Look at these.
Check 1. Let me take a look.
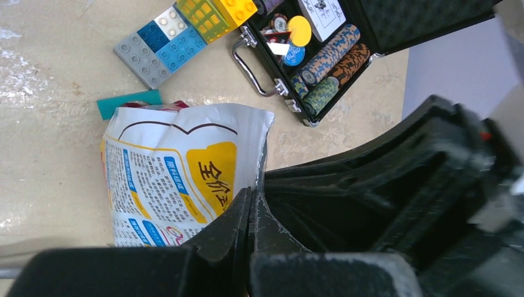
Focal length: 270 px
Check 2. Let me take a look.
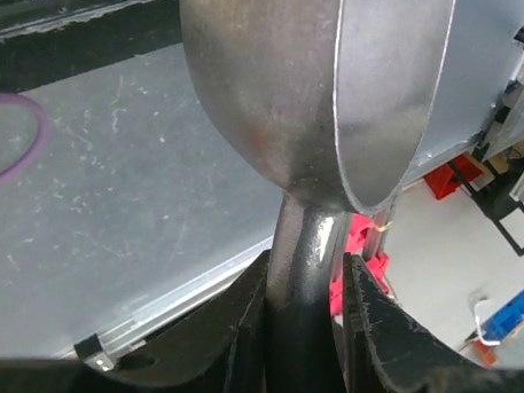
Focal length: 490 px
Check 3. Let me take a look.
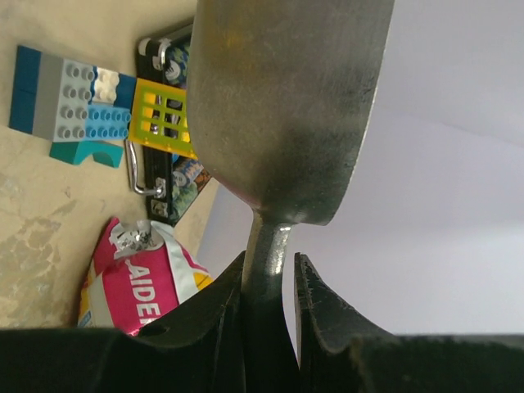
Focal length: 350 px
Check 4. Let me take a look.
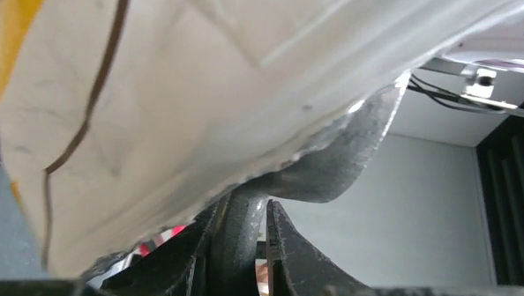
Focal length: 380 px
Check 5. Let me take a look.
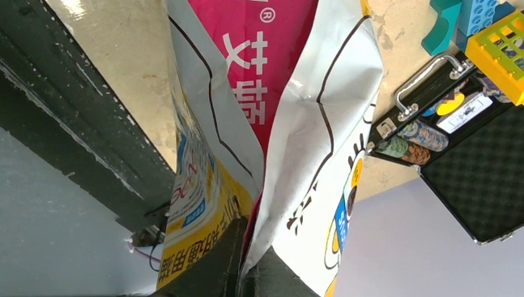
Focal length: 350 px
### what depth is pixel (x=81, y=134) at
39.4 centimeters

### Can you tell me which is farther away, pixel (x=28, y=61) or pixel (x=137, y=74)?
pixel (x=137, y=74)

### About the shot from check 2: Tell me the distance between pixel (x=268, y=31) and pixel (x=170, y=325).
71.9 centimeters

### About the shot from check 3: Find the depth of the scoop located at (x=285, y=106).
8.5 centimeters

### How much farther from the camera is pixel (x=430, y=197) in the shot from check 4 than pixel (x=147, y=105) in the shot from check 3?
296.8 centimeters

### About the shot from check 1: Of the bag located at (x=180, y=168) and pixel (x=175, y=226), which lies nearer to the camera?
the bag located at (x=180, y=168)

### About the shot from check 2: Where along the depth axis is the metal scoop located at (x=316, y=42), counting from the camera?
7.7 centimeters

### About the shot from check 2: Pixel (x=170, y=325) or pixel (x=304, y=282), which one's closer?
pixel (x=304, y=282)

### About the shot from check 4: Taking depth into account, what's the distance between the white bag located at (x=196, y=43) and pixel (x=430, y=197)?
362.4 centimeters

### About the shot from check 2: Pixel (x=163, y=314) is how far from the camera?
74.6 centimeters

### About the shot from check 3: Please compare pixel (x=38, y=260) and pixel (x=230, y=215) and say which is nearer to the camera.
pixel (x=38, y=260)

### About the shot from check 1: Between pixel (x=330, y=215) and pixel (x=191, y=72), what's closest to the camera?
pixel (x=330, y=215)

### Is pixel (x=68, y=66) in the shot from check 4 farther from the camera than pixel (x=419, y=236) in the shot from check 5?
no

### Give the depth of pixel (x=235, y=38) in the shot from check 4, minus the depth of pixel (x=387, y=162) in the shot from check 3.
-82.1 centimeters

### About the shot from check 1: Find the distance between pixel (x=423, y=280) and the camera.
10.1 centimeters

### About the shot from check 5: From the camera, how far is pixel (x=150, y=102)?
39.8 centimeters

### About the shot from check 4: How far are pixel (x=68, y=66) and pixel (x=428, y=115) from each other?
362.1 centimeters

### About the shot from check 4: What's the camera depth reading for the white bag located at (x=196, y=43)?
6.9 centimeters

